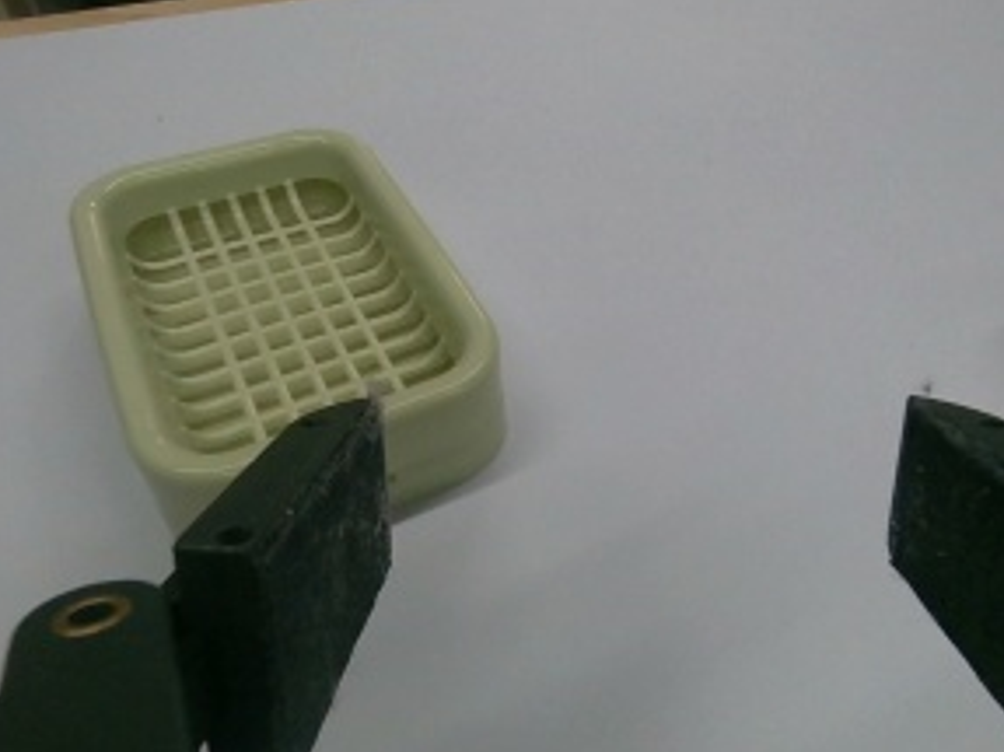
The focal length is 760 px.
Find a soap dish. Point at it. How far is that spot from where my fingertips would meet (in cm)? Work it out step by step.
Where the fingertips would meet: at (624, 453), depth ≈ 11.4 cm
Soap dish: at (285, 306), depth ≈ 20.7 cm
Ahead = object depth - fingertip depth = 20.7 - 11.4 = 9.3 cm
Right of the fingertips ≈ -8.5 cm
Down from the fingertips ≈ -3.4 cm
Straight-line distance = √(ahead² + right² + down²) = √(9.3² + (-8.5)² + (-3.4)²) = 13.0 cm
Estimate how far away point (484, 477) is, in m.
0.20
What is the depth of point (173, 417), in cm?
17.1
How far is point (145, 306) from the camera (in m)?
0.20
